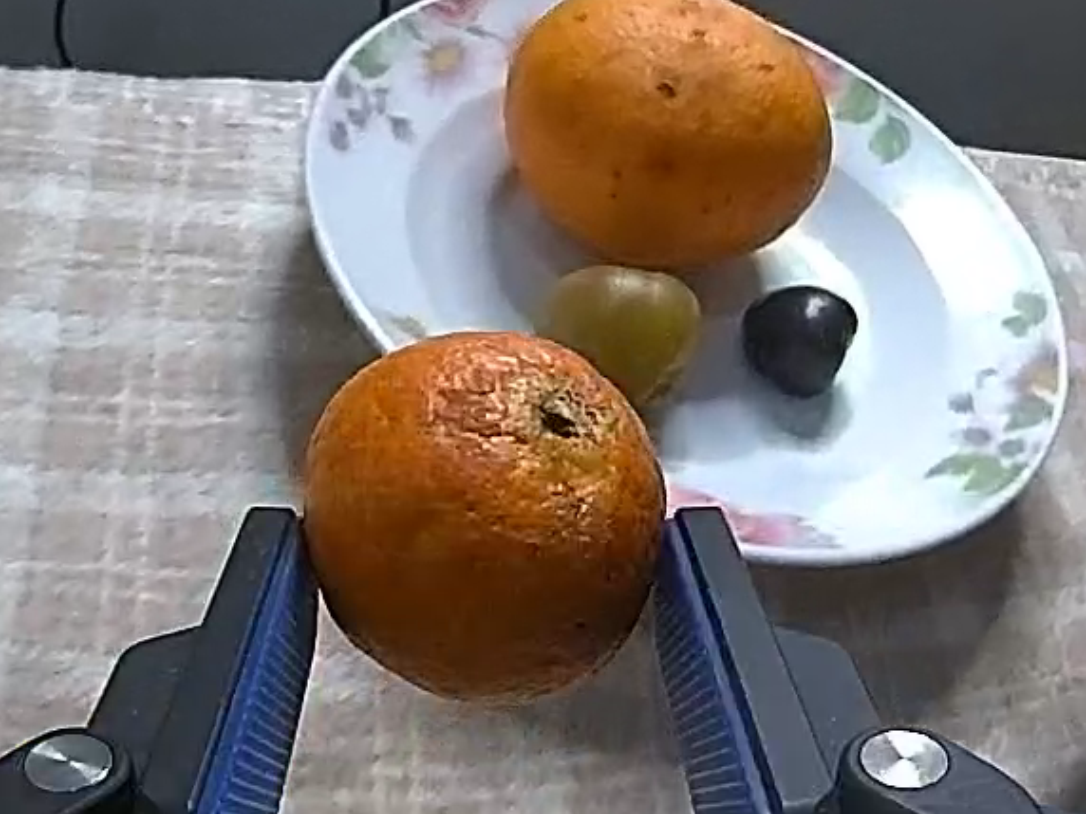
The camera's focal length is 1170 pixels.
If a vertical line swept across the image from right to left, which would it hit last: the small dark fruit near (798, 336) or the large orange near (483, 482)?
The large orange
If an object at the centre and the floral plate near (936, 422) were listed from left to right, would the floral plate near (936, 422) be listed before or after the centre object?
After
With sorted(objs, key=lambda o: -o.x), would the floral plate near (936, 422) appear after or before a detection at the image's centre column?
Before
A robot must reject the incorrect claim about distance to the camera. Which does it reject: the large orange near (483, 482) is nearer or the small dark fruit near (798, 336) is nearer?
The small dark fruit is nearer
If the small dark fruit near (798, 336) and the large orange near (483, 482) were swept leftward together in the camera's view, which of the small dark fruit near (798, 336) or the large orange near (483, 482) would be at the back, liable to be bumped from behind?
The small dark fruit
